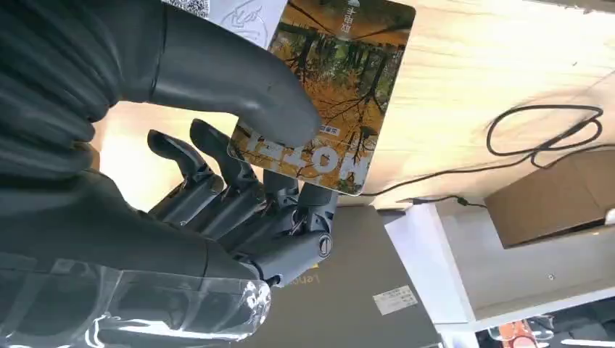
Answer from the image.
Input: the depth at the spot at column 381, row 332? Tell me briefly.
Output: 42.0cm or so.
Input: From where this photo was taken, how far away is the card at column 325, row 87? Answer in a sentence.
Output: The camera is 12.5cm from the card at column 325, row 87.
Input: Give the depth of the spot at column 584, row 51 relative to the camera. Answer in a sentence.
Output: The camera is 28.1cm from the spot at column 584, row 51.
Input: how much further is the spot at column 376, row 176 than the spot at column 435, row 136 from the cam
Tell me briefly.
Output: by 8.8cm
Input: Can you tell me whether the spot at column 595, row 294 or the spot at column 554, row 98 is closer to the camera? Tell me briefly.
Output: Looks like the spot at column 554, row 98.
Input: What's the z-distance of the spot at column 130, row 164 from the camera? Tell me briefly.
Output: About 33.7cm from the camera.
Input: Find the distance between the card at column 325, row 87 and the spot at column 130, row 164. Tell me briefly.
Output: ~29.2cm
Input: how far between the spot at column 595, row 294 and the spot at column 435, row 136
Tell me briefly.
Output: Looks like 55.6cm.
